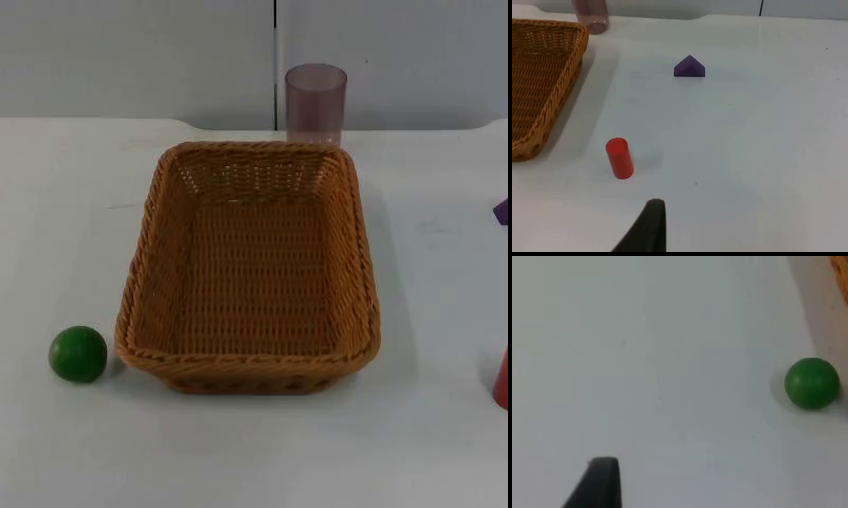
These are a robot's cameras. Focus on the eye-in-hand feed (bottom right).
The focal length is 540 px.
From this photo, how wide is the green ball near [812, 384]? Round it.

2 inches.

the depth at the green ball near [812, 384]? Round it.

17 inches.

